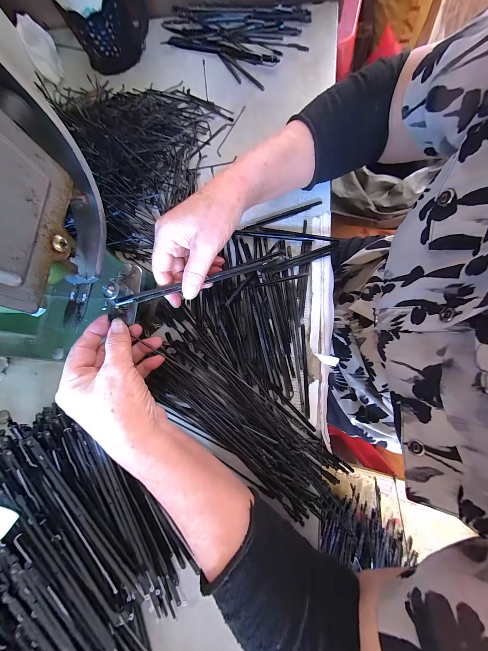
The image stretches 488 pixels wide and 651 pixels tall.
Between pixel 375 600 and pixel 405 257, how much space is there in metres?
0.268

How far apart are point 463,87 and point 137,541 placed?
48.1 centimetres

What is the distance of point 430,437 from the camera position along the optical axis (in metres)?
0.183

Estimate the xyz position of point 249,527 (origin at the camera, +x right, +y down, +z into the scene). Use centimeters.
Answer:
(0.4, 14.5, 16.2)

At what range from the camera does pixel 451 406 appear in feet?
0.541

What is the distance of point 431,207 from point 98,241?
0.964 feet

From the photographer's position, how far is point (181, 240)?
0.687ft

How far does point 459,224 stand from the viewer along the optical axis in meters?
0.176

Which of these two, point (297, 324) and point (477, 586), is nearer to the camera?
point (477, 586)

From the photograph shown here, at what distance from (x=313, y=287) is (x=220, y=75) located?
1.148ft

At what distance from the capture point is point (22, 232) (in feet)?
0.374

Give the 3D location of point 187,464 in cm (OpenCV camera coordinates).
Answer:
(-4.1, 10.2, 16.5)

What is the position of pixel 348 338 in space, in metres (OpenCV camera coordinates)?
(0.152, 0.019, 0.328)

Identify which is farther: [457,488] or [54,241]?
[457,488]

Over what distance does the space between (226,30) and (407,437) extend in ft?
1.920

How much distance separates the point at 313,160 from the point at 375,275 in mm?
169

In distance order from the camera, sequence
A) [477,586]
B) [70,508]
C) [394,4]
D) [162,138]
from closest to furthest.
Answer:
[477,586], [70,508], [162,138], [394,4]

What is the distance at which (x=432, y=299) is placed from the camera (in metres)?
0.191

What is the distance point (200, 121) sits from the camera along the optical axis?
1.055ft

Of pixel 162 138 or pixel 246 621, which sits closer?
pixel 246 621

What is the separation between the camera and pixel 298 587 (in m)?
0.150

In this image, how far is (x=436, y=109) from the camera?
0.188 metres

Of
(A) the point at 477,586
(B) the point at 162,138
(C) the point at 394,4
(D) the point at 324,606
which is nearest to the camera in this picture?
(A) the point at 477,586
